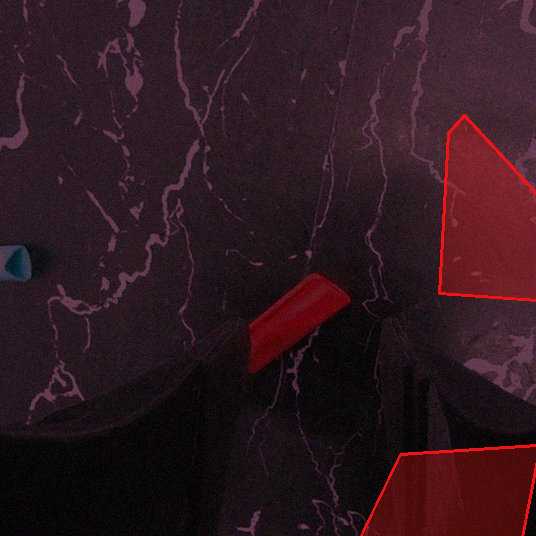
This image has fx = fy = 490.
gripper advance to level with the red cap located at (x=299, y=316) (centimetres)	0.7
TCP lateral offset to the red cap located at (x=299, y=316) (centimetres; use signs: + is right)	-0.5
